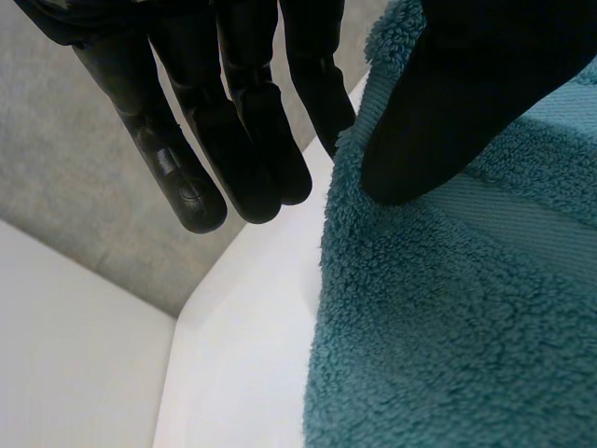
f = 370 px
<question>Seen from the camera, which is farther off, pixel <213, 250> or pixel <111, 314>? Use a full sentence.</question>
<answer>Of the pair pixel <213, 250> and pixel <111, 314>, the one farther out is pixel <213, 250>.</answer>
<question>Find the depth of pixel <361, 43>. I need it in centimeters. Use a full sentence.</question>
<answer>The camera is separated from pixel <361, 43> by 52.7 centimeters.</answer>
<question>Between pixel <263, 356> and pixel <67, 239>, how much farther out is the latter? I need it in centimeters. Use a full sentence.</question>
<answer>Along the viewing axis, pixel <67, 239> lies beyond pixel <263, 356> by 24.5 centimeters.</answer>
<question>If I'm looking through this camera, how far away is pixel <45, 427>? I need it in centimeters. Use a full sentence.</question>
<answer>Pixel <45, 427> is at a depth of 29.1 centimeters.</answer>
